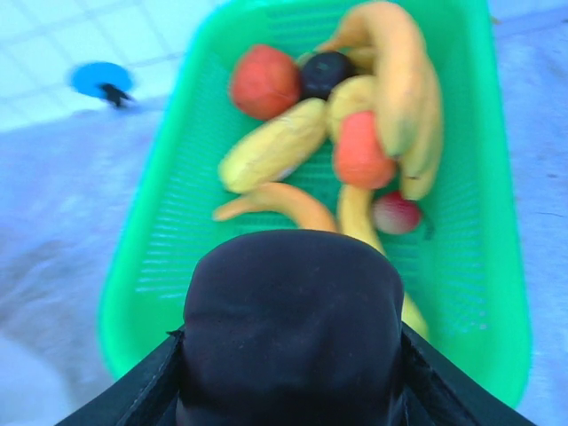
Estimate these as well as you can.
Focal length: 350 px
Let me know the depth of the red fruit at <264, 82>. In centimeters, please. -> 34.3 centimetres
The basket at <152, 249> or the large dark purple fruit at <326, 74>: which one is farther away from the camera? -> the large dark purple fruit
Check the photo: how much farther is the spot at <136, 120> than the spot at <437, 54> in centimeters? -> 12.9 centimetres
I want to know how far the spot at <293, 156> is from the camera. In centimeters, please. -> 33.8 centimetres
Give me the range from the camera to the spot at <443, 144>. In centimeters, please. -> 29.9 centimetres
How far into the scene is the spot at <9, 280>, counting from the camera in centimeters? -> 39.4 centimetres
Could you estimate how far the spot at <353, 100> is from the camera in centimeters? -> 30.4 centimetres
